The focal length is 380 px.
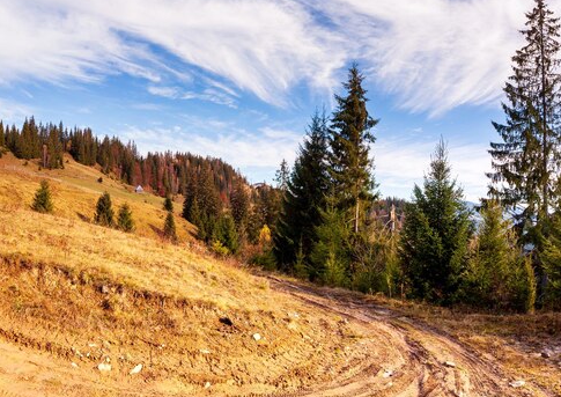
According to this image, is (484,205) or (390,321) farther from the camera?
(484,205)

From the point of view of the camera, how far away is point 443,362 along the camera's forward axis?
357 inches

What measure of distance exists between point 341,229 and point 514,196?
9225 mm

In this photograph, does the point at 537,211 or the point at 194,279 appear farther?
the point at 537,211

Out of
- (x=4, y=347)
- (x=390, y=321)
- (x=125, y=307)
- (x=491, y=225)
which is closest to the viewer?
(x=4, y=347)

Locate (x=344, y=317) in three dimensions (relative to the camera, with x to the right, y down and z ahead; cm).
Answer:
(207, 396, 1279)

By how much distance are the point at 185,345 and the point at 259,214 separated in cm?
5883

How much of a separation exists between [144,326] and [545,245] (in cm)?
1661

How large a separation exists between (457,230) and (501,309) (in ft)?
11.0

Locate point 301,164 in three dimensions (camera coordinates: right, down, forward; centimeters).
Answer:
(138, -234, 2669)

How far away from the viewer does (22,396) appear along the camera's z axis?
5.47m

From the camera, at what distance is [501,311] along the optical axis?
15.4 m

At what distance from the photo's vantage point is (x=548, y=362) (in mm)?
9264

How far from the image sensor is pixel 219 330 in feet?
29.5

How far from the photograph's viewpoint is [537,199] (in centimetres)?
2061

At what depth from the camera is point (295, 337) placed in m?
9.89

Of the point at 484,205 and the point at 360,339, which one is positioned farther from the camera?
the point at 484,205

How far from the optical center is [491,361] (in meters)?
9.37

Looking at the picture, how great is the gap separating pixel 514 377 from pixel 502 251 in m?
8.96

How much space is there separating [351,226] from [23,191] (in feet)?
150

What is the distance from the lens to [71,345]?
283 inches

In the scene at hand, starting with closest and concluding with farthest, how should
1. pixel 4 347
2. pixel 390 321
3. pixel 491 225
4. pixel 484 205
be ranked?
pixel 4 347 < pixel 390 321 < pixel 491 225 < pixel 484 205

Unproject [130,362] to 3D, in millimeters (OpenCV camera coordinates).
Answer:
(-2923, 3185, 7105)
